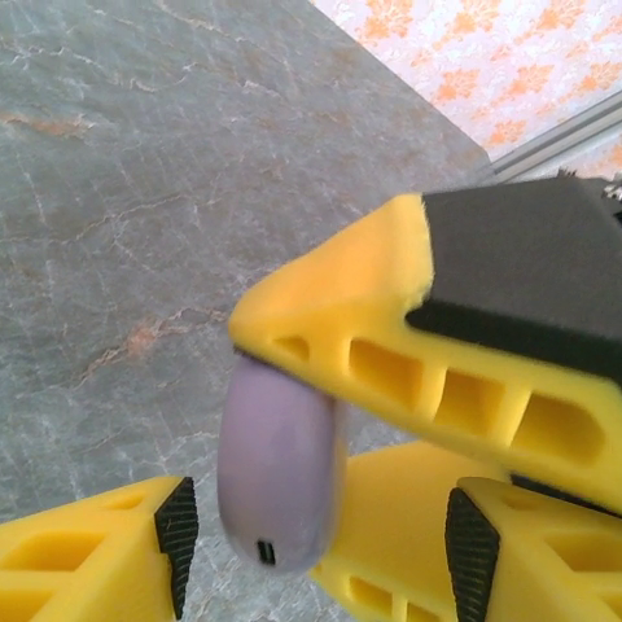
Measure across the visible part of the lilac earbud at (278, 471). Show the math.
Physical size ≈ 3.2 cm
Edges: (265, 565), (293, 377)
Apparent size = √((293 − 265)² + (565 − 377)²) = 190 px
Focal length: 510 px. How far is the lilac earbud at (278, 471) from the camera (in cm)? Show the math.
Distance from the camera = focal length × physical size / apparent size = 510 × 3.2 / 190 = 8.6 cm
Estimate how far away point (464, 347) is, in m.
0.066
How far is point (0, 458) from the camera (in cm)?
16.2
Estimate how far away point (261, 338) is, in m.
0.083
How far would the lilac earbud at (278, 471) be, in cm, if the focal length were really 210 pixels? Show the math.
Distance from the camera = focal length × physical size / apparent size = 210 × 3.2 / 190 = 3.5 cm
